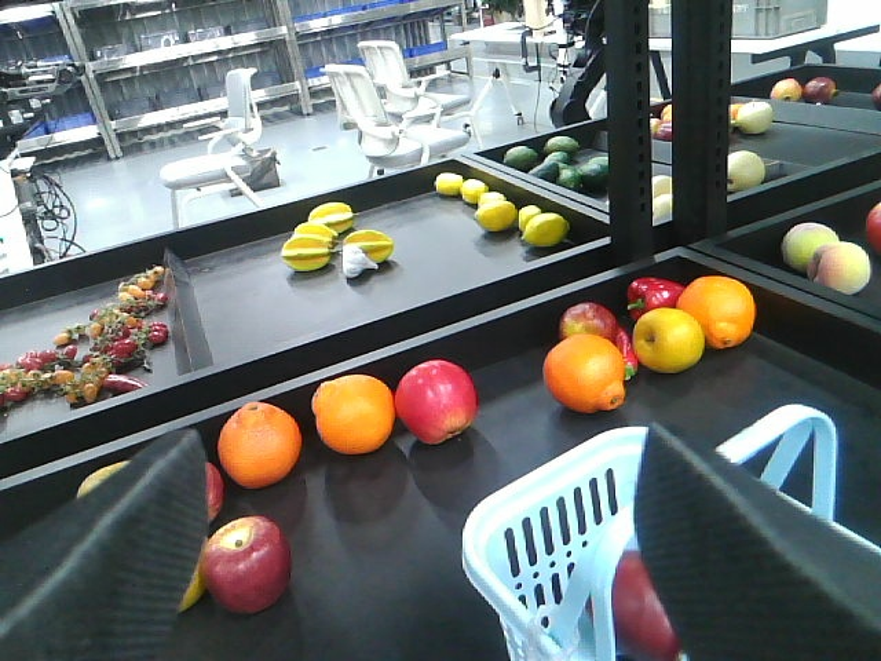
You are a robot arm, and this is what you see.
- fingertips to the pale blue-white slotted plastic basket near x=545, y=540 along approach axis (centimetres): 31.9
- hand lateral shift for the pale blue-white slotted plastic basket near x=545, y=540 (centimetres): right 9.7
- Fingers up or down in cam image for the pale blue-white slotted plastic basket near x=545, y=540: down
